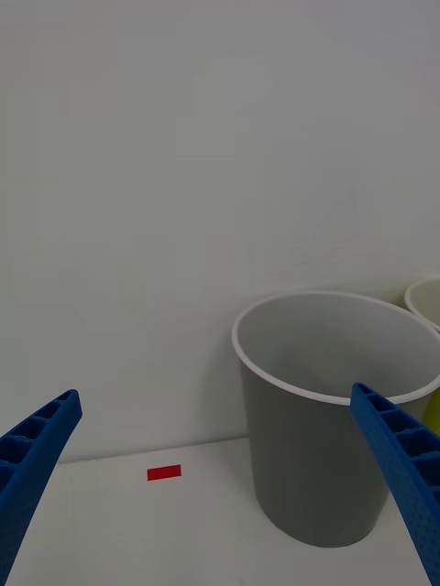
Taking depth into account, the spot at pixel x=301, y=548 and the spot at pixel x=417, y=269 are 0.366 meters apart.
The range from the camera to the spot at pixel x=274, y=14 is 0.331 meters.
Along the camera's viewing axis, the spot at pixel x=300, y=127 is 0.374 meters out.
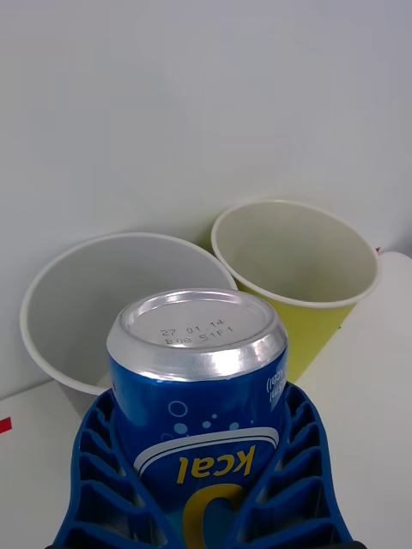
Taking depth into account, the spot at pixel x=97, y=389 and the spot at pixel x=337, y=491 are 0.350 meters apart.
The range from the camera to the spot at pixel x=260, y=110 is 0.396 meters.
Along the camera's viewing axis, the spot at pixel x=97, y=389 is 0.253 meters out.
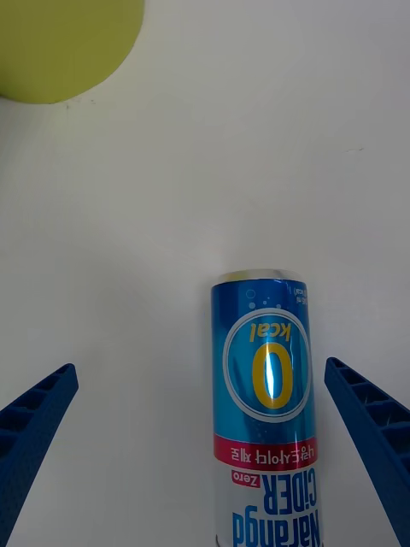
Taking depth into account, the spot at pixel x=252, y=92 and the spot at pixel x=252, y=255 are 0.120 meters apart.
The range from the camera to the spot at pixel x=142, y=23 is 0.266 meters.
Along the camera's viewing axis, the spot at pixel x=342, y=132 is 0.222 meters out.
